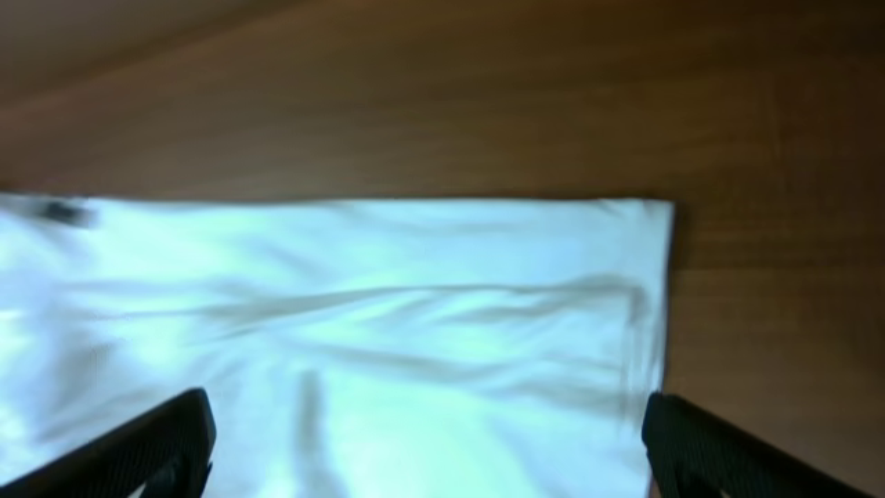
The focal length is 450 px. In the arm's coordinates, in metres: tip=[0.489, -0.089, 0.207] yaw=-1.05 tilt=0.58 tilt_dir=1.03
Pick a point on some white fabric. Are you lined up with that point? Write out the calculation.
White fabric: at (416, 339)
Spot straight below the gripper: (535, 322)
Gap right in the image ≈ -0.085 m
Gap up in the image ≈ -0.016 m
Image right, in the arm's axes = (cos(yaw), sin(yaw)) = (cos(-1.05), sin(-1.05)) = (0.498, -0.867)
Image up, in the arm's axes = (-sin(yaw), cos(yaw)) = (0.867, 0.498)
Move = gap right · image right + gap up · image up = -0.085 · (0.498, -0.867) + (-0.016) · (0.867, 0.498) = (-0.056, 0.066) m
New position = tip + move = (0.489, -0.089) + (-0.056, 0.066) = (0.433, -0.023) m
Length of the move = √((-0.056)² + 0.066²) = 0.087 m
Lined up (within 0.02 m)? 0.087 ≥ 0.02, so no
